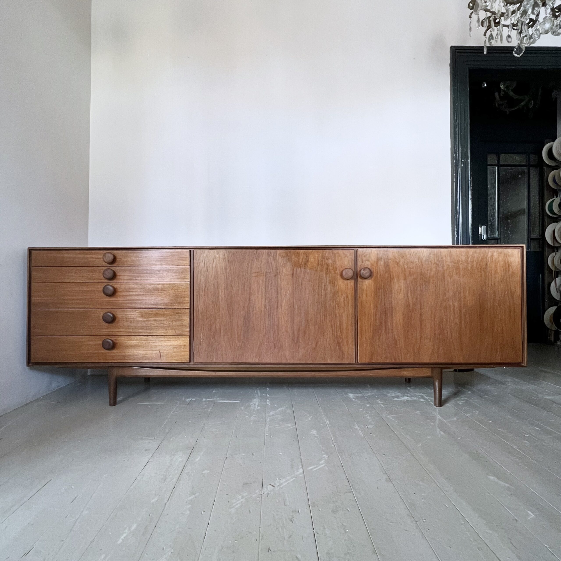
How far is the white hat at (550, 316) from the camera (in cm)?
355.7
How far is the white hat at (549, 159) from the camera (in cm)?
362.1
